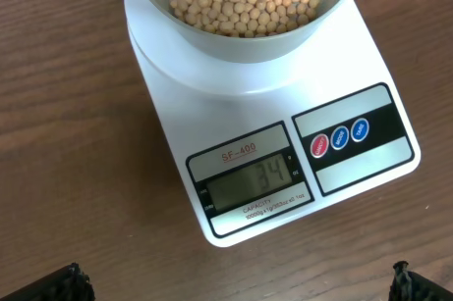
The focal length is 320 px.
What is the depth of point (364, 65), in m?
0.211
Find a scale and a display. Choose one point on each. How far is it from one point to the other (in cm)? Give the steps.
Scale: at (289, 131), depth ≈ 20.6 cm
Display: at (262, 176), depth ≈ 20.4 cm
Gap in the image plane ≈ 3.4 cm
Depth gap = 20.6 − 20.4 = 0.2 cm
Total distance = √(gap in the image plane² + depth gap²) = √(3.4² + 0.2²) = 3.4 cm
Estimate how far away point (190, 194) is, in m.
0.201
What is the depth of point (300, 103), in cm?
20.7
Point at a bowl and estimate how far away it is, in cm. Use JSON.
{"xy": [247, 50], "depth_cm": 17.2}
